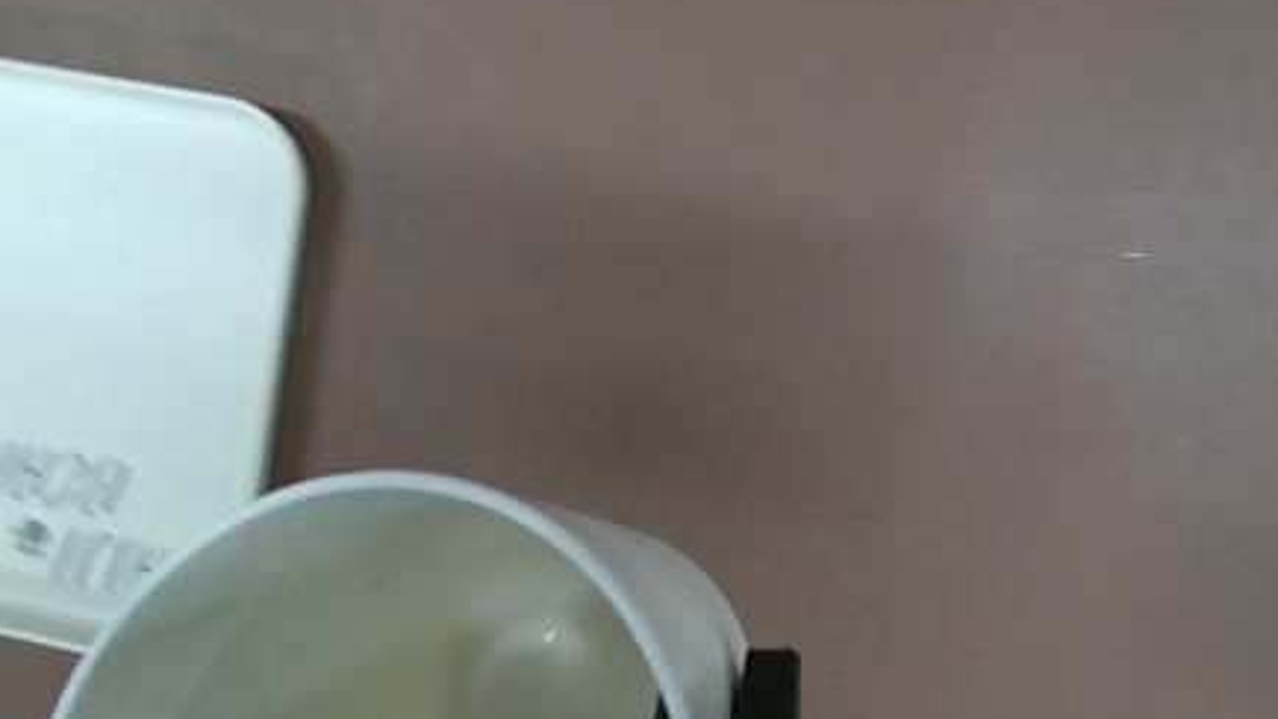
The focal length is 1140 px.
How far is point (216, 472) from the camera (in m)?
0.435
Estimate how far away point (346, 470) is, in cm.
43.2
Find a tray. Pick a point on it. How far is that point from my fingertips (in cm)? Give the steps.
Where the fingertips would meet: pixel (733, 708), depth: about 16.4 cm
Tray: pixel (54, 381), depth: about 44.2 cm
Ahead = object depth - fingertip depth = 44.2 - 16.4 = 27.8 cm
Right of the fingertips: about -28.4 cm
Down from the fingertips: about -2.5 cm
Straight-line distance = sqrt(ahead^2 + right^2 + down^2) = sqrt(27.8^2 + (-28.4)^2 + (-2.5)^2) = 39.8 cm
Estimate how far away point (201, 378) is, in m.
0.435
